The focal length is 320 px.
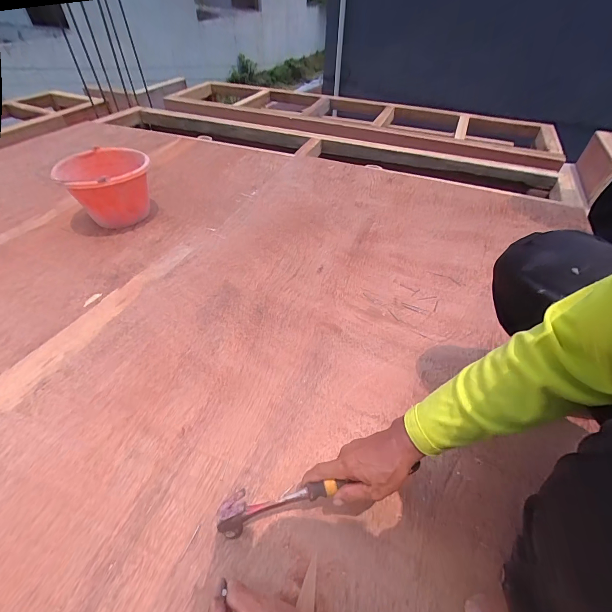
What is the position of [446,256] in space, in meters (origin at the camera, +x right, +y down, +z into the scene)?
(0.413, -0.145, 0.929)

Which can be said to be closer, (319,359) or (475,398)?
(475,398)

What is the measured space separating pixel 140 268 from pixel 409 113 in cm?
196.7

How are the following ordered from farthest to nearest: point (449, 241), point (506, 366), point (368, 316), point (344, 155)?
point (344, 155)
point (449, 241)
point (368, 316)
point (506, 366)

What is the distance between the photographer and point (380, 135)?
5.287ft

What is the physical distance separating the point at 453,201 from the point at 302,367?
35.87 inches

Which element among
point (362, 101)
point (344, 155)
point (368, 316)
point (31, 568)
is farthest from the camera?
point (362, 101)

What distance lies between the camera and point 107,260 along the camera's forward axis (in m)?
0.847

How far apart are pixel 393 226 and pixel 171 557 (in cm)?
95.9

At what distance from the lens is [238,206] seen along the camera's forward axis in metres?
1.061

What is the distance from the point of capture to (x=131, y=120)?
1.650 meters

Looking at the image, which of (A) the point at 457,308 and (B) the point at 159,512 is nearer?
(B) the point at 159,512

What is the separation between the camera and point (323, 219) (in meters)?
1.027

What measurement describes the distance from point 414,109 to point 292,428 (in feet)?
6.701

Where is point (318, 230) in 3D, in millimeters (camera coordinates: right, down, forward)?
(39, -233, 976)

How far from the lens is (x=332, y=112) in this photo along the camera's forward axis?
6.273ft

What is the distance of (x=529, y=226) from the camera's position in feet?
3.504

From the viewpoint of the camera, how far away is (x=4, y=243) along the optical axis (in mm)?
877

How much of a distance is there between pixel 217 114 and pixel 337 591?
1.925 meters

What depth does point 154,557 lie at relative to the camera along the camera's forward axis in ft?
1.379

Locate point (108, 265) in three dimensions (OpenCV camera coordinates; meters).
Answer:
(-0.520, -0.107, 0.832)

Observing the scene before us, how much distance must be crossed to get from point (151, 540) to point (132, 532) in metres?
0.030

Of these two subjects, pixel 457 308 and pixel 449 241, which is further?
pixel 449 241
